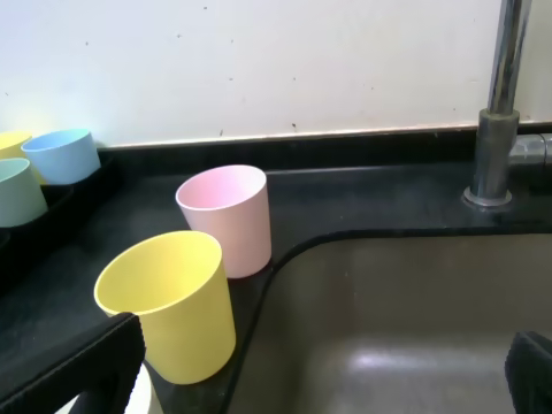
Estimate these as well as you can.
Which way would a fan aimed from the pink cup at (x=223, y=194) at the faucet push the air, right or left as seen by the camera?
right
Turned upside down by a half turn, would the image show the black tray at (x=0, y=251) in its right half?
yes
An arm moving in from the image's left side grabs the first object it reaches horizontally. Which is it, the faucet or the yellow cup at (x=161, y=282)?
the yellow cup
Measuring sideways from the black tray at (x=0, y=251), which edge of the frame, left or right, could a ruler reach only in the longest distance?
right
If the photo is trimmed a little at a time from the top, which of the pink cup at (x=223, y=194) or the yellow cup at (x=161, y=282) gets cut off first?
the pink cup
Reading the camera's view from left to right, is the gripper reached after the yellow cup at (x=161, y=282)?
yes
